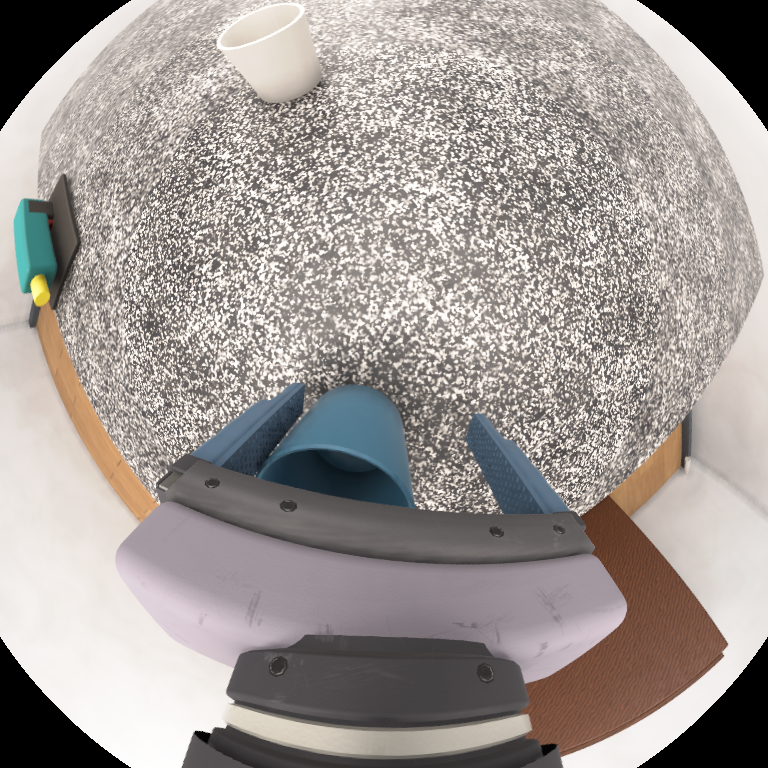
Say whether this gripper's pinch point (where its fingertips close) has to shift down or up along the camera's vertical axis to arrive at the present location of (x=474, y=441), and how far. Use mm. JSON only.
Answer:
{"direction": "down", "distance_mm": 19}

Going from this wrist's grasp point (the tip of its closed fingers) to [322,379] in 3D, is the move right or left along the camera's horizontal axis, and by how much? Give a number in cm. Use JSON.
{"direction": "left", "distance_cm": 5.4}

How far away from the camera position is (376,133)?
16.6 centimetres

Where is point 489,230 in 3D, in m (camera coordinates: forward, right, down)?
(0.188, 0.085, -0.123)

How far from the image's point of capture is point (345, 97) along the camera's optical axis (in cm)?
15.3

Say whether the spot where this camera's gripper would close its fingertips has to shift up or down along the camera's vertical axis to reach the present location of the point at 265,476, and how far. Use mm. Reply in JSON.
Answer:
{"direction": "down", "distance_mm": 29}

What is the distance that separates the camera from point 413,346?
216mm

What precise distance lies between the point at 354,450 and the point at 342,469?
130 millimetres

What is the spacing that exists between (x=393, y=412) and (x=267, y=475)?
0.332ft

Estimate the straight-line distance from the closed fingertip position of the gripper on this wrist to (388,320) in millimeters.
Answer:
72

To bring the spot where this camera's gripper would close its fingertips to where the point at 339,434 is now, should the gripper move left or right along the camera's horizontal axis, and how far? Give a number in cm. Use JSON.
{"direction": "left", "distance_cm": 2.4}

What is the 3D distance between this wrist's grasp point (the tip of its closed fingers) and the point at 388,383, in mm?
29

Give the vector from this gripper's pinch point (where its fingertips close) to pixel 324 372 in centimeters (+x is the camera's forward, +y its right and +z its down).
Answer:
(1.6, -5.2, -3.2)

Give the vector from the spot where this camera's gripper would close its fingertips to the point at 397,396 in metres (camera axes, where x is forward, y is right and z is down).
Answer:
(0.020, 0.008, -0.012)

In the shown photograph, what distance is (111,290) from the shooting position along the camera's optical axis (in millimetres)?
203

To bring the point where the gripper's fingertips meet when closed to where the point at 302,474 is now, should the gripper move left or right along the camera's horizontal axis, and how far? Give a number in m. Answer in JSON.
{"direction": "left", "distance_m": 0.064}

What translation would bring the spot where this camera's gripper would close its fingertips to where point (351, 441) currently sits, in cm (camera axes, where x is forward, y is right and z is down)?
(-8.1, -1.8, 0.4)

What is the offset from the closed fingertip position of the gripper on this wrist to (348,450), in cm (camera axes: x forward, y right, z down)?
(-8.9, -1.8, 0.7)

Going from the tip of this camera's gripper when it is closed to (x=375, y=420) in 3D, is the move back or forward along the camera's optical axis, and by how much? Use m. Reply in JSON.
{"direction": "back", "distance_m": 0.044}

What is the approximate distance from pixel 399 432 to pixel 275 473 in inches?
3.32
